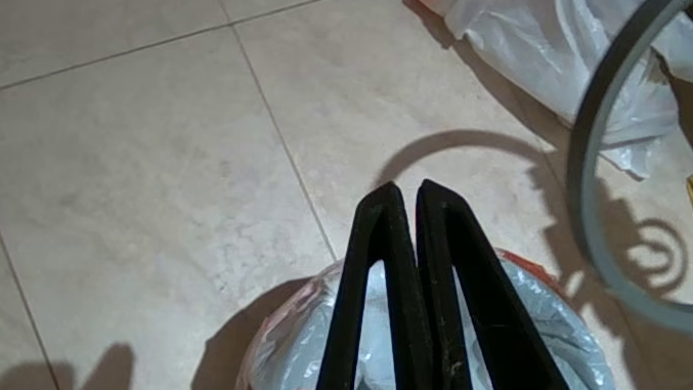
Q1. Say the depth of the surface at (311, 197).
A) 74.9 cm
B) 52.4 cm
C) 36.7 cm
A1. A

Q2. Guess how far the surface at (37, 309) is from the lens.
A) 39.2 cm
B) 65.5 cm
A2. B

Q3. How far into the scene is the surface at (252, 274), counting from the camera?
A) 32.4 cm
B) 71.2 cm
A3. B

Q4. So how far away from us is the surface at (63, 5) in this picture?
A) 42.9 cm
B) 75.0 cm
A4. B

